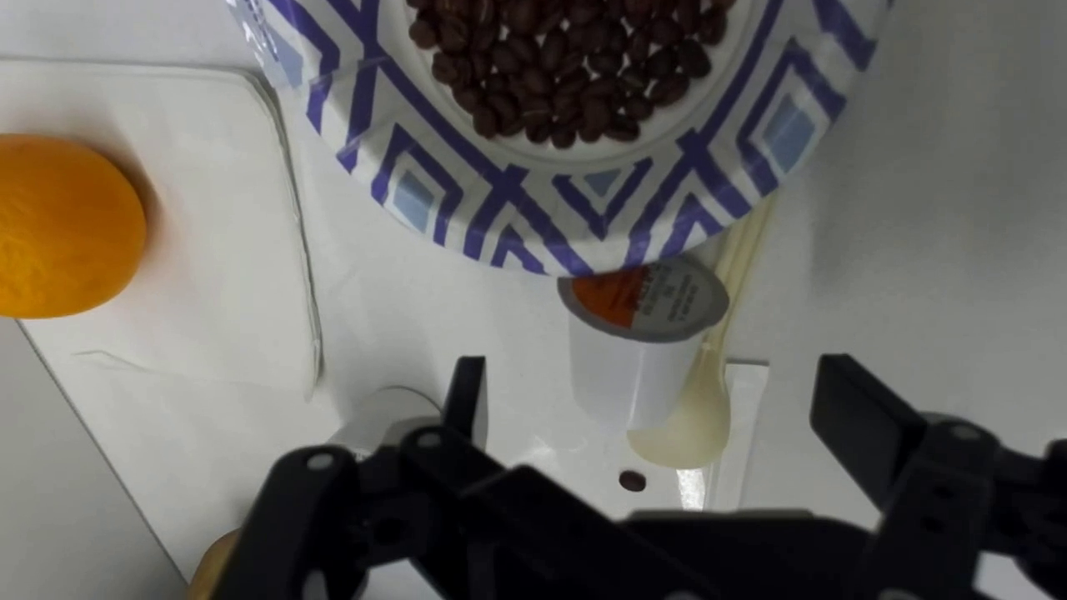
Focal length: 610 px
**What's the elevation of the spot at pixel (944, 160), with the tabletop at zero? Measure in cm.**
0.0

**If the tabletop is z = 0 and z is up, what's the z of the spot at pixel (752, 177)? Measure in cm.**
3.7

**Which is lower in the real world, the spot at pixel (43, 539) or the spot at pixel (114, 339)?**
spot at pixel (114, 339)

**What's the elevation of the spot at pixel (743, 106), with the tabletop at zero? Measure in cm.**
2.2

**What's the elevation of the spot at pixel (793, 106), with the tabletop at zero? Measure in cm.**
3.5

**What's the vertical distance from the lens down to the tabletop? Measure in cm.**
19.3

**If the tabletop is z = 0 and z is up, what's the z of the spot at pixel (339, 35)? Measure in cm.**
2.9

